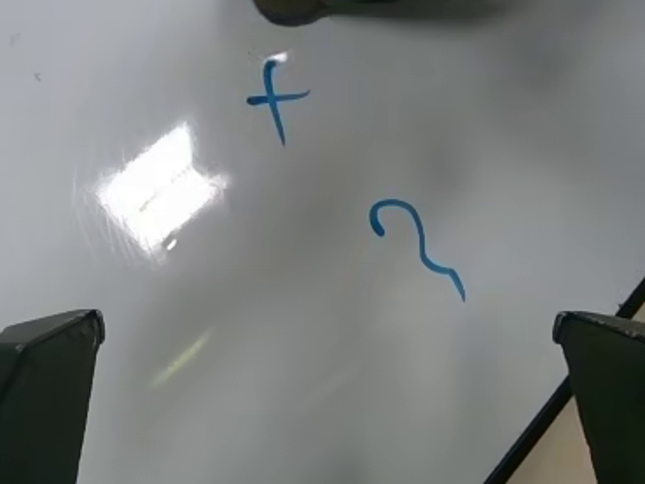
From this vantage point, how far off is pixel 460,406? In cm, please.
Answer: Roughly 18.0 centimetres
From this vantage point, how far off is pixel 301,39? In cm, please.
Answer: Roughly 19.1 centimetres
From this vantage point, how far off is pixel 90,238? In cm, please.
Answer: Roughly 15.8 centimetres
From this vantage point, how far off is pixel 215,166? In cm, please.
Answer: Roughly 17.5 centimetres
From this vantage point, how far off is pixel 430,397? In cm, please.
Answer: Roughly 17.9 centimetres
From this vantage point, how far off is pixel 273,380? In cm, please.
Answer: Roughly 16.6 centimetres
